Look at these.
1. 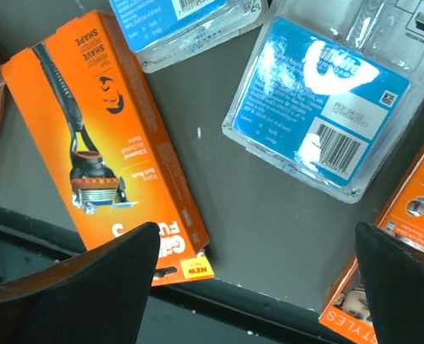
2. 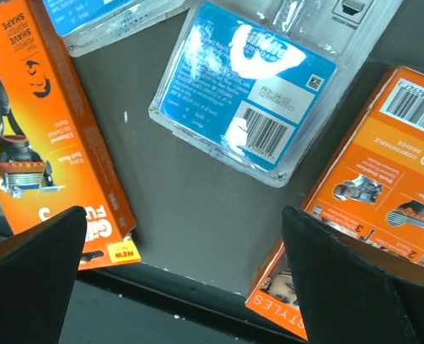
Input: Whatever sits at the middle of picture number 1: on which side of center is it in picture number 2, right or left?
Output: Left.
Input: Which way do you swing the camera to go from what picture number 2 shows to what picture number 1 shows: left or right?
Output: Left.
